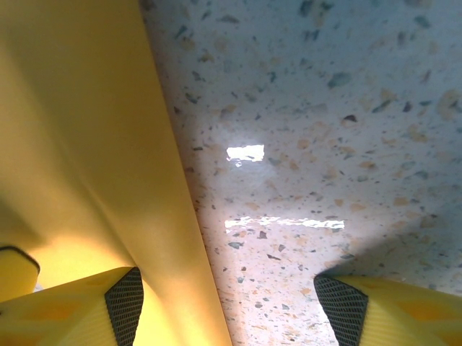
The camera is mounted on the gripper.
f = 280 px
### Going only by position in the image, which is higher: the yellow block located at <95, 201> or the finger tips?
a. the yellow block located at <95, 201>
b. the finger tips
a. the yellow block located at <95, 201>

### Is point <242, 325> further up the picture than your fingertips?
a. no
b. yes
a. no

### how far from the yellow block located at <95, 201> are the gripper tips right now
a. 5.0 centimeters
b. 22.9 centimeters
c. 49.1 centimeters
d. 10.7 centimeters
a. 5.0 centimeters

